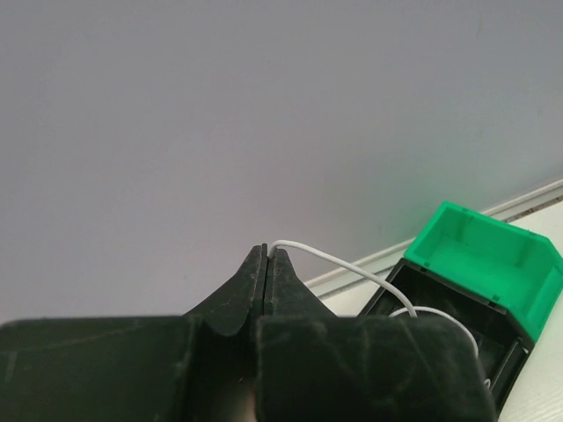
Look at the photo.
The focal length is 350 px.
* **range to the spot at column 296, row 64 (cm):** 32.6
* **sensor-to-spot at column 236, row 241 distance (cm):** 47.5
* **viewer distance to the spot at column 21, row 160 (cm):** 31.8
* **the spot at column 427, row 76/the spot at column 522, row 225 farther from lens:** spot at column 522, row 225
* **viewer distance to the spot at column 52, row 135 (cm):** 30.9
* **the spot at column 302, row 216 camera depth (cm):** 47.7
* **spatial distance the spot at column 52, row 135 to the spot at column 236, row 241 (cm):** 24.5
